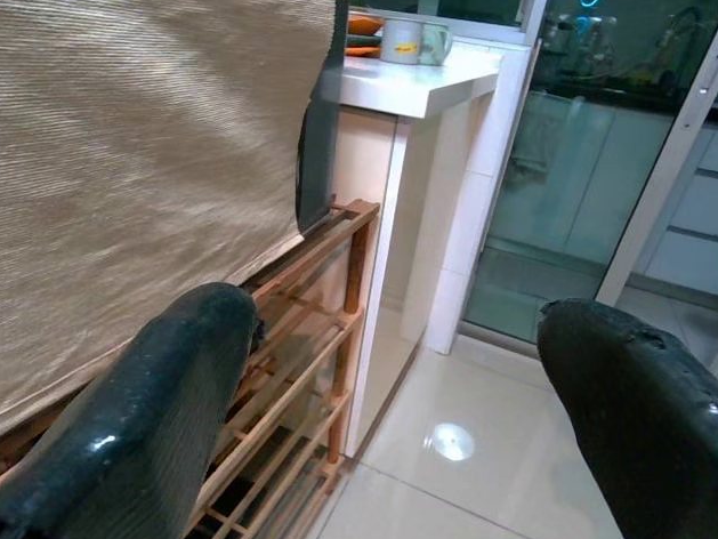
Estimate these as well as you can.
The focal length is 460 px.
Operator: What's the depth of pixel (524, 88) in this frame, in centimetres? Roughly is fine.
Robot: 99 cm.
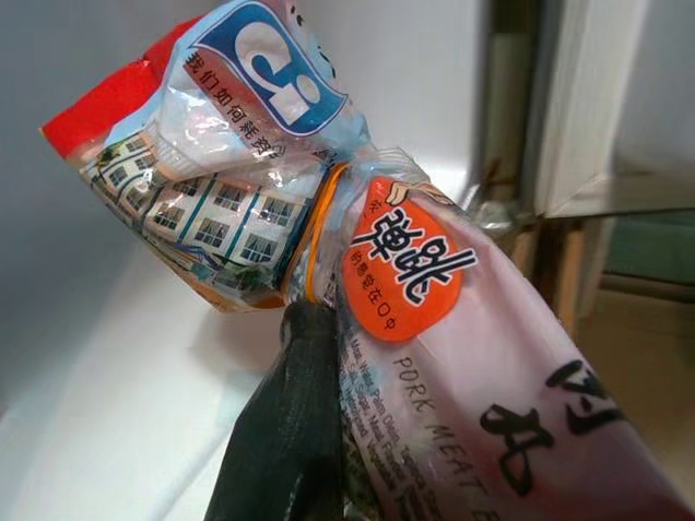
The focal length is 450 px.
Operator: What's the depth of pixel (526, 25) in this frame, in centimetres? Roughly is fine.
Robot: 22 cm.
